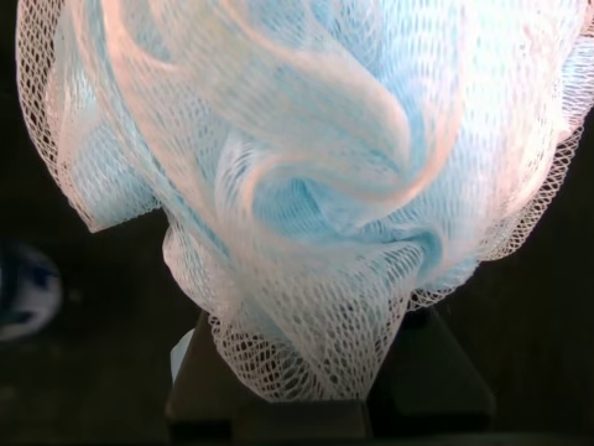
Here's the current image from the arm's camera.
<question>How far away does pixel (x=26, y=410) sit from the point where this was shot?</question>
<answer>Approximately 7.4 inches.</answer>
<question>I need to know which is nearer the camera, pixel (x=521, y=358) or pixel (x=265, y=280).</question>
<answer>Pretty sure it's pixel (x=265, y=280).</answer>
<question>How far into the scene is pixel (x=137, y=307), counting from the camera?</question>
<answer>Its depth is about 8.4 inches.</answer>
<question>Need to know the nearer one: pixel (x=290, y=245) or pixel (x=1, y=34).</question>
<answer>It's pixel (x=290, y=245).</answer>
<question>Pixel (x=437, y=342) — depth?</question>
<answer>It's roughly 3.2 inches from the lens.</answer>
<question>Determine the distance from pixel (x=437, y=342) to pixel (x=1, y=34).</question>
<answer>11.0 inches or so.</answer>
